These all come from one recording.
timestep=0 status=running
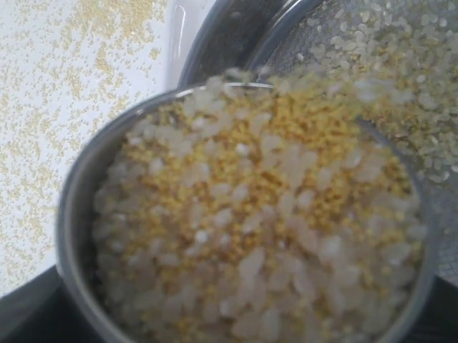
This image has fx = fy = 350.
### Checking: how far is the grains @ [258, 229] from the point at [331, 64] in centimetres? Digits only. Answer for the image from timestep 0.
12.3

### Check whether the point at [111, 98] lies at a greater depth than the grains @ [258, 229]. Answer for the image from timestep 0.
Yes.

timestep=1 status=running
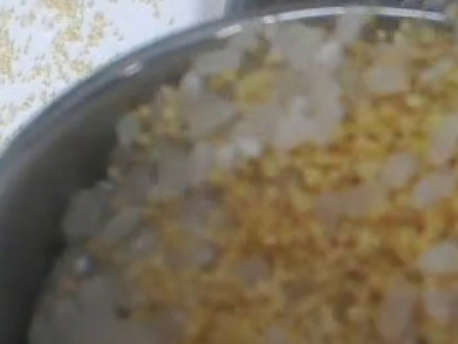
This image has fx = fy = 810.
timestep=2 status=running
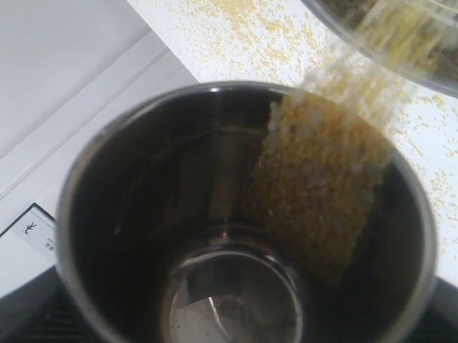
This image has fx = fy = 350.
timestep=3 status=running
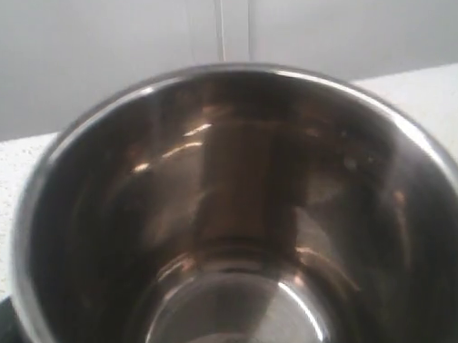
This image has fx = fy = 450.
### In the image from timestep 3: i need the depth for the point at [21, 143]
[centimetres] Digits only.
45.9

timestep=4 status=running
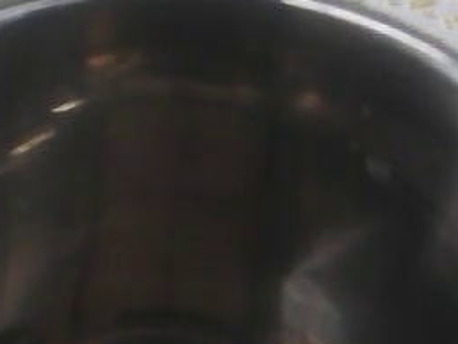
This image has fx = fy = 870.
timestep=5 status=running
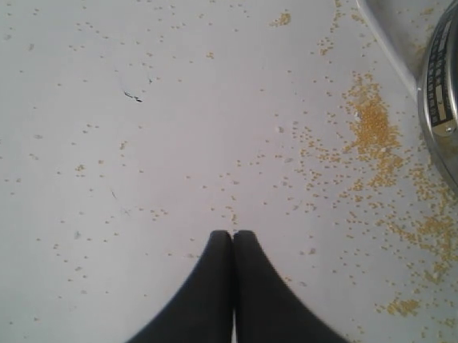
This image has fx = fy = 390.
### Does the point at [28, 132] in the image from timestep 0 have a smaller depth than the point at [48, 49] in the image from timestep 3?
Yes.

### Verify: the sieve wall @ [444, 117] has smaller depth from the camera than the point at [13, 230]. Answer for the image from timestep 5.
Yes.

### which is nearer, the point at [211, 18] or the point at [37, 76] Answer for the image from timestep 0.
point at [211, 18]

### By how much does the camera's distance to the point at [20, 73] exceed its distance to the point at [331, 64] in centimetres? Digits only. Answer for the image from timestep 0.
15.4

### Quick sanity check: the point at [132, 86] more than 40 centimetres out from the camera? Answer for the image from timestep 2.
Yes.

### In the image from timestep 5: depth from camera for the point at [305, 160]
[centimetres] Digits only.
27.0

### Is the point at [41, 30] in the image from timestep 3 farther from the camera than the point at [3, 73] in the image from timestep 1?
Yes.

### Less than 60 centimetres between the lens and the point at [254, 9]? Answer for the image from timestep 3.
No.

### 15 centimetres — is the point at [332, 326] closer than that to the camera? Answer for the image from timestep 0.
Yes.

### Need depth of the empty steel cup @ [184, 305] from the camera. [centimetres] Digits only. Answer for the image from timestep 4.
13.3

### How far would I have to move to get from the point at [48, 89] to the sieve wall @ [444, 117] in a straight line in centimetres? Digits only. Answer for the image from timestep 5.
25.6

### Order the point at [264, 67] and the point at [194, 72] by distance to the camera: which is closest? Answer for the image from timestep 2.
point at [264, 67]

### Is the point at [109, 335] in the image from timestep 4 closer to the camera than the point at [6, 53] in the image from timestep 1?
Yes.

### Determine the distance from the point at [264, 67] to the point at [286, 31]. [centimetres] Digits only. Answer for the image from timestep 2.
7.3

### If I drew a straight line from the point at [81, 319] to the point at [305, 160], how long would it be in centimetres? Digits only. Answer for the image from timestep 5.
18.2

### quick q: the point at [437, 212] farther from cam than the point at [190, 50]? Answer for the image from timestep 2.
No.

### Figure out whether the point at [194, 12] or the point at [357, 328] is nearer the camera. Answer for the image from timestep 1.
point at [357, 328]

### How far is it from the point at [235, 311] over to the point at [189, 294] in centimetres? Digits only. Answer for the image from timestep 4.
0.7

